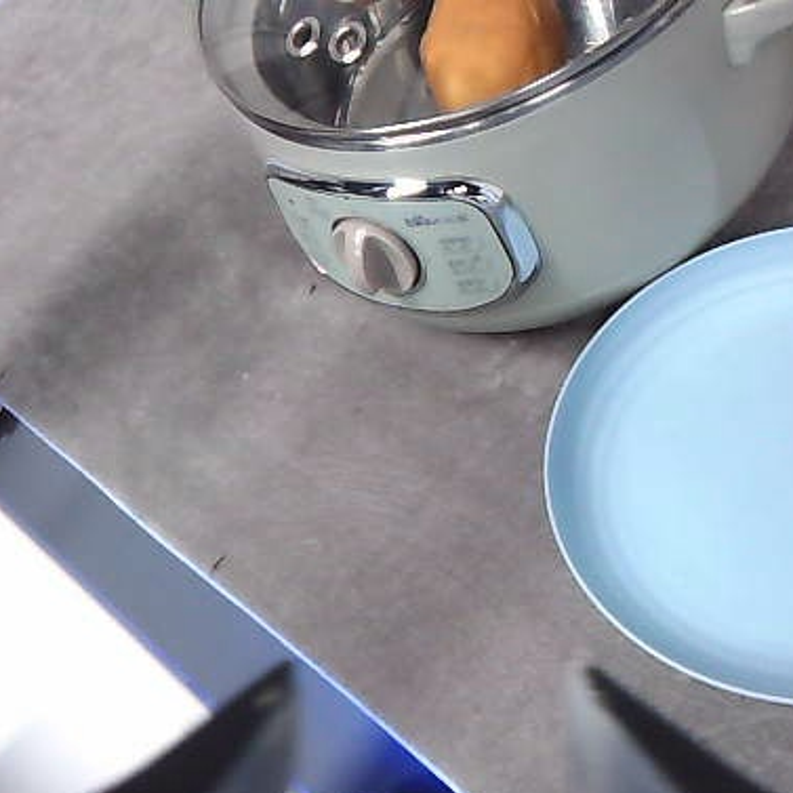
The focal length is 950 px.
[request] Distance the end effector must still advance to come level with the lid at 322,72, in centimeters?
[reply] About 37.2 centimeters along the axis.
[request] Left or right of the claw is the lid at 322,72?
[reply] Left!
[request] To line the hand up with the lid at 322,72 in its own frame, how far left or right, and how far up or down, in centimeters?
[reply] Shift 5.2 centimeters to the left and 9.8 centimeters up.
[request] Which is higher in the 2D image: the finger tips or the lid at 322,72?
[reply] The lid at 322,72 is higher in the 2D image.
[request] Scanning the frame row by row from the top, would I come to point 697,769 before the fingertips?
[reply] No.
